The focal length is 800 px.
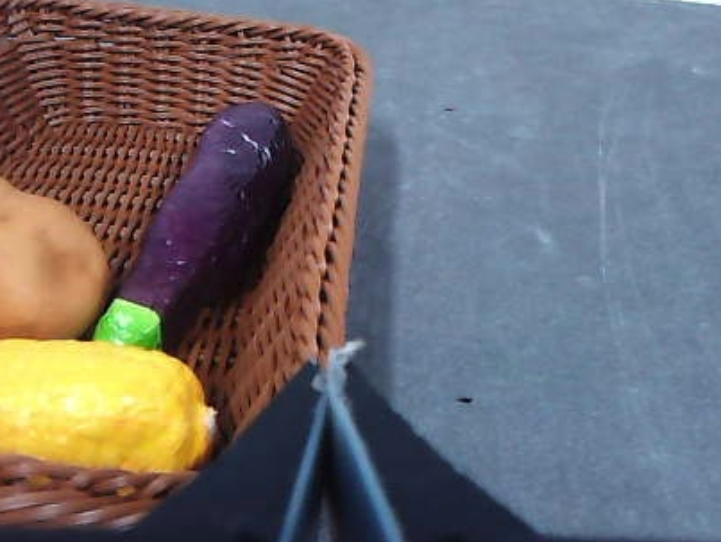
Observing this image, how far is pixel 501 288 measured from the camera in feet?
1.16

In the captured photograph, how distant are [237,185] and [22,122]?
0.14 meters

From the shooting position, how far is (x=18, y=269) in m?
0.23

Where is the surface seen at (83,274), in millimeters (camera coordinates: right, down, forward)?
(-86, 1, 248)

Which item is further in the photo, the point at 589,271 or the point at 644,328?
the point at 589,271

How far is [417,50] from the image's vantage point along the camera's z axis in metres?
0.55

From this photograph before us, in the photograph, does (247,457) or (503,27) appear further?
(503,27)

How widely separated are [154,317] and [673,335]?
0.21 metres

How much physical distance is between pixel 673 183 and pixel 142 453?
338 mm

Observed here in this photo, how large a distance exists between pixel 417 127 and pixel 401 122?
11mm

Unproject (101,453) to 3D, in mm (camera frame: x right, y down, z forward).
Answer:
(-65, 46, 206)

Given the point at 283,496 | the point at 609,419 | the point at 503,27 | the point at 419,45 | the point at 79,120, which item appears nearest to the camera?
the point at 283,496

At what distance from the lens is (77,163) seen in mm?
370

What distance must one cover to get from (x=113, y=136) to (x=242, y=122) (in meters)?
0.10

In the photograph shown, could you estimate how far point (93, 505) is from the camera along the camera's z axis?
0.18m

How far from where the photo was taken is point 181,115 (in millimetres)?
401

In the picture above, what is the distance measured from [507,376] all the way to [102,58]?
247 mm

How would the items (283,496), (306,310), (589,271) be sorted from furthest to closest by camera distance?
(589,271) > (306,310) > (283,496)

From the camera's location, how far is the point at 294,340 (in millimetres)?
215

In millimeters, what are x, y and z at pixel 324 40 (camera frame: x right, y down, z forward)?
(-17, -112, 385)

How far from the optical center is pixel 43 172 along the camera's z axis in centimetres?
35.9

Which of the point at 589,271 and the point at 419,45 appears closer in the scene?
the point at 589,271

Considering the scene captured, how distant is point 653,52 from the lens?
0.59 m
